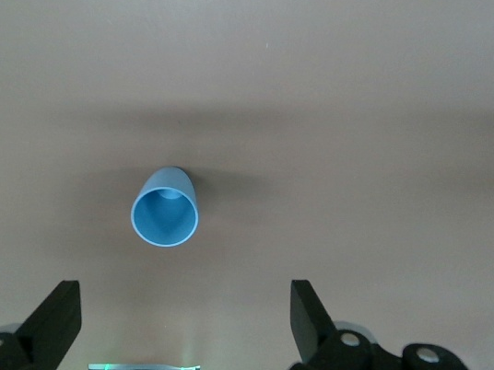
Prompt: 20 centimetres forward along the gripper axis — would that still leave it short of the small matte blue-grey cylindrical cup located at x=164, y=213? (Y/N)
Response: Y

Prompt: I need to line up with the small matte blue-grey cylindrical cup located at x=164, y=213. How far sideways? I need it in centimeters.
Response: 5.2 centimetres to the left

